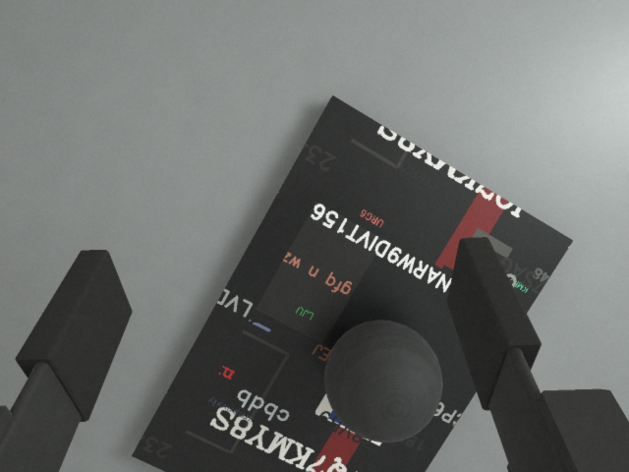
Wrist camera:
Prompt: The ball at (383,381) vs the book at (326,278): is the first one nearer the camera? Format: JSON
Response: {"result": true}

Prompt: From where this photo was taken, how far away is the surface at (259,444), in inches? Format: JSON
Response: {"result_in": 10.1}

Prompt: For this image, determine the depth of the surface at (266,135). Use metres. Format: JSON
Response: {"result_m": 0.242}

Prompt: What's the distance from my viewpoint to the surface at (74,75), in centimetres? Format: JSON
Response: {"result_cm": 23.2}

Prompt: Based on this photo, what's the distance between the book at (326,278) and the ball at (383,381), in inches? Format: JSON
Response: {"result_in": 2.6}

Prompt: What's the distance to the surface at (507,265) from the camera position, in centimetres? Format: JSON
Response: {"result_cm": 25.0}

